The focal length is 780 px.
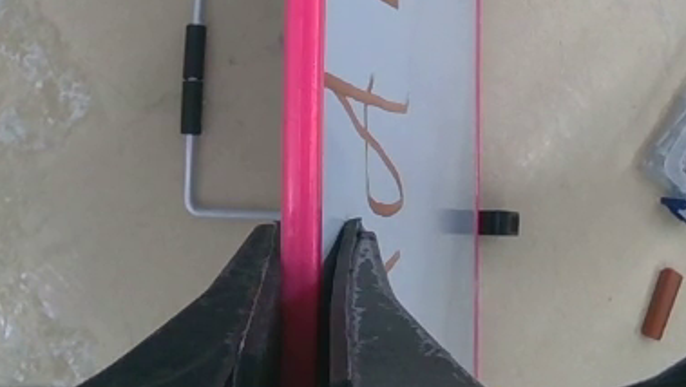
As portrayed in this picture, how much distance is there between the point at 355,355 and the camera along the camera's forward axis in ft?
0.298

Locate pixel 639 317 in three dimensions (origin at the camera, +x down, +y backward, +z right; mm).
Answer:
(72, -464, 175)

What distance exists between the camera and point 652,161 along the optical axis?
461 mm

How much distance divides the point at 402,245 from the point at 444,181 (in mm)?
74

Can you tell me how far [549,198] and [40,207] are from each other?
271mm

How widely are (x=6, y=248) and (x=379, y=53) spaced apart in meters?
0.262

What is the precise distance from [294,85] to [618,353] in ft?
1.291

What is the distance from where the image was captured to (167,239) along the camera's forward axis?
38.4cm

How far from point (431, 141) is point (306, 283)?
0.131 meters

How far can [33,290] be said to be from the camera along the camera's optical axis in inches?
14.50

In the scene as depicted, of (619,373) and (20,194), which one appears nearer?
(20,194)

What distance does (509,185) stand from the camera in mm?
438

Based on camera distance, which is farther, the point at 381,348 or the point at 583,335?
the point at 583,335

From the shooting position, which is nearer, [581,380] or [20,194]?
[20,194]

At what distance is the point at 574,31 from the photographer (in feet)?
1.468

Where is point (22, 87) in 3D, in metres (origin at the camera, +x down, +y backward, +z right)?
(-0.050, -0.363, -0.151)

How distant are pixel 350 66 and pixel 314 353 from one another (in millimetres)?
54

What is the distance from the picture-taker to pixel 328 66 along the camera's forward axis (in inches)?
5.03

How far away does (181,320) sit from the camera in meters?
0.100

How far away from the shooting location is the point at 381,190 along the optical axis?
0.565ft

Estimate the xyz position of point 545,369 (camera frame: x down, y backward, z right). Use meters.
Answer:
(0.099, -0.448, 0.114)

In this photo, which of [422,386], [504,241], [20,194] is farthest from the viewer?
[504,241]

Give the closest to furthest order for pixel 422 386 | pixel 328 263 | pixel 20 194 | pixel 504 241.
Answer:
pixel 422 386, pixel 328 263, pixel 20 194, pixel 504 241
